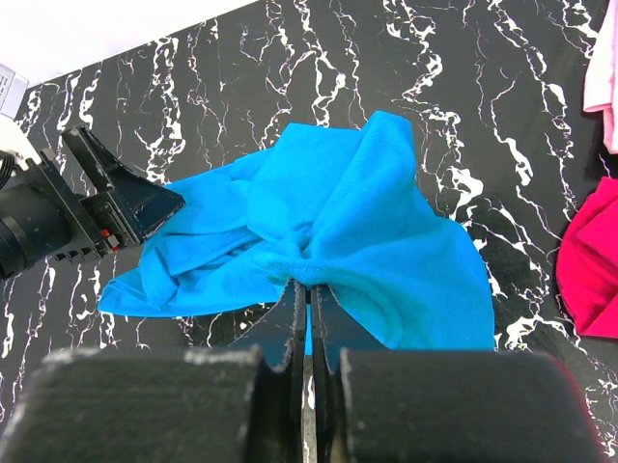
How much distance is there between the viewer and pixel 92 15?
1.681 ft

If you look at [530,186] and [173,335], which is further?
[173,335]

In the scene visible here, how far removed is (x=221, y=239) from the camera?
384mm

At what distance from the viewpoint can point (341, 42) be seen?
0.462m

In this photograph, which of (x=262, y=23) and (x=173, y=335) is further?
(x=262, y=23)

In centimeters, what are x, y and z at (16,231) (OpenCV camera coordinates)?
(-20.2, -0.3, 25.5)

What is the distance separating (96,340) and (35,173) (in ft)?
0.735

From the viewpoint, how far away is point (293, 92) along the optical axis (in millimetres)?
458

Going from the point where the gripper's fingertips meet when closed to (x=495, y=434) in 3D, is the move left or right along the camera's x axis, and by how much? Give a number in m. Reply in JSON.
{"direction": "right", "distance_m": 0.016}

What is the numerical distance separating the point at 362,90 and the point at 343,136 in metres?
0.101

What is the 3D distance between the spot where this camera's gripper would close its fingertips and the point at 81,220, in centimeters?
22.3

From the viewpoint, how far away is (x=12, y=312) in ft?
1.523

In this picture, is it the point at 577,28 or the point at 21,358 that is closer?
the point at 577,28

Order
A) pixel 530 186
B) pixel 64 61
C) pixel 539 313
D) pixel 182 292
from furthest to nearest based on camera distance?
pixel 64 61
pixel 182 292
pixel 530 186
pixel 539 313

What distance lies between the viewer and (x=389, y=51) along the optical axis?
43.9 cm

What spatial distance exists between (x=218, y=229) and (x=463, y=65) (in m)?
0.315

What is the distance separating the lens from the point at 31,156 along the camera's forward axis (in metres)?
0.272

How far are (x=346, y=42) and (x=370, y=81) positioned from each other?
0.070 m

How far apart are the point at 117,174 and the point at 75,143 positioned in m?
0.039

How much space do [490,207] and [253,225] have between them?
0.222m

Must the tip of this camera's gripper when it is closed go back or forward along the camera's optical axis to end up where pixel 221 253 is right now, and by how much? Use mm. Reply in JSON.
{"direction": "forward", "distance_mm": 232}

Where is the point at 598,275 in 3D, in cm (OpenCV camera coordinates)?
(22.5, 3.1, 29.5)

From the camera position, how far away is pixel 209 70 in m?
0.508

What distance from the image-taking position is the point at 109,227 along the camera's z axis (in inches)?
11.99

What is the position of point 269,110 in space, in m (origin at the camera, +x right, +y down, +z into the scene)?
(-0.052, -0.152, 0.458)

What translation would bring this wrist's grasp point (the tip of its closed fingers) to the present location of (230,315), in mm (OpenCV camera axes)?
(-82, 62, 236)

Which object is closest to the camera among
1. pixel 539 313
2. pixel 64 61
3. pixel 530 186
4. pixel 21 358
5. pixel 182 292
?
pixel 539 313
